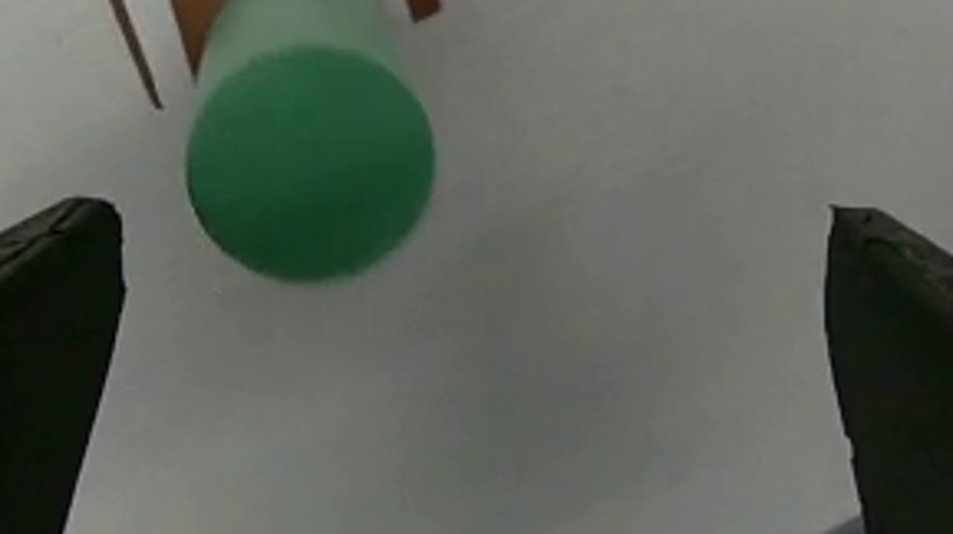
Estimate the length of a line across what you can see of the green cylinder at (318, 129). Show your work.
Physical size ~ 2.7 cm
Endpoints: (199, 111), (434, 147)
Apparent size = sqrt((434 - 199)**2 + (147 - 111)**2) = 238 px
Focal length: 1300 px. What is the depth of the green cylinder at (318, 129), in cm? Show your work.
Distance = focal length * physical size / apparent size = 1300 * 2.7 / 238 = 14.7 cm
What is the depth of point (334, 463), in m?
0.31
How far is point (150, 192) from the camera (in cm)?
28.4
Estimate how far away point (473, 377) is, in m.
0.31
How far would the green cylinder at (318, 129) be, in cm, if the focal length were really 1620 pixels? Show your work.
Distance = focal length * physical size / apparent size = 1620 * 2.7 / 238 = 18.4 cm
